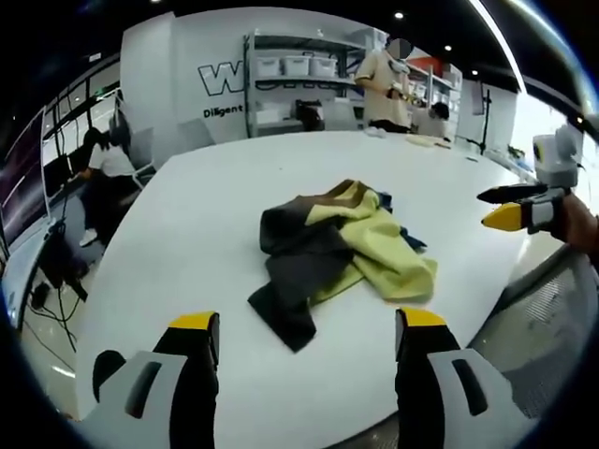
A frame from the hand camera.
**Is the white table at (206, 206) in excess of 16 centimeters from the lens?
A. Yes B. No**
A

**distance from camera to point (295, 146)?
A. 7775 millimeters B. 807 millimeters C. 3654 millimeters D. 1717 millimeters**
B

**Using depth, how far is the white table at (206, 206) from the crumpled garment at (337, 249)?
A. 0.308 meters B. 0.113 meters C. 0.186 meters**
A

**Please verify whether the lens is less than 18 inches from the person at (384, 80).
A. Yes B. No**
B

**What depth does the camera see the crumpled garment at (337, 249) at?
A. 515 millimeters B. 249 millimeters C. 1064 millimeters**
B

